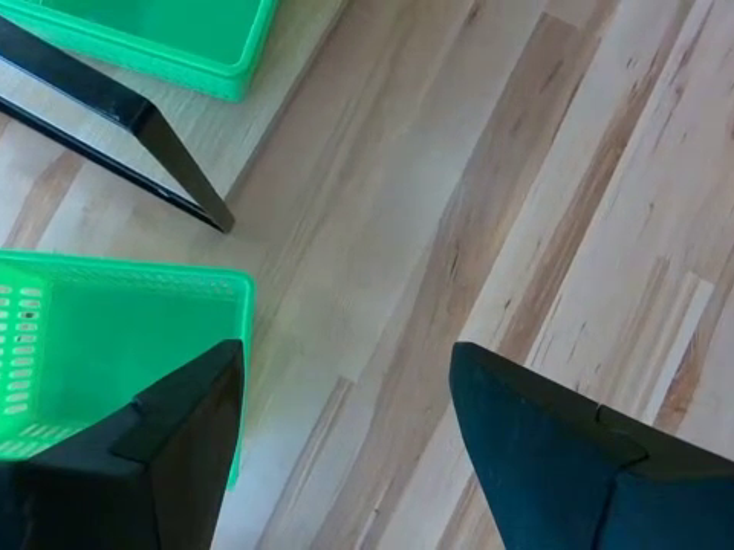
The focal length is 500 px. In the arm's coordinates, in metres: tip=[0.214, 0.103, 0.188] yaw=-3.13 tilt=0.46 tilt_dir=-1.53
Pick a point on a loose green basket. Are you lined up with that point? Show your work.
Loose green basket: at (94, 359)
Spot straight below the gripper: (334, 345)
Offset right in the picture ≈ -0.151 m
Offset up in the picture ≈ -0.009 m
Picture right, in the arm's axes = (cos(yaw), sin(yaw)) = (cos(-3.13), sin(-3.13)) = (-1.000, -0.012)
Picture up, in the arm's axes = (-sin(yaw), cos(yaw)) = (0.012, -1.000)
Move = offset right · picture right + offset up · picture up = -0.151 · (-1.000, -0.012) + (-0.009) · (0.012, -1.000) = (0.151, 0.011) m
Goal = tip + move = (0.214, 0.103) + (0.151, 0.011) = (0.365, 0.114) m
Distance to move = √(0.151² + 0.011²) = 0.151 m
Lined up (within 0.02 m)? 0.151 ≥ 0.02, so no
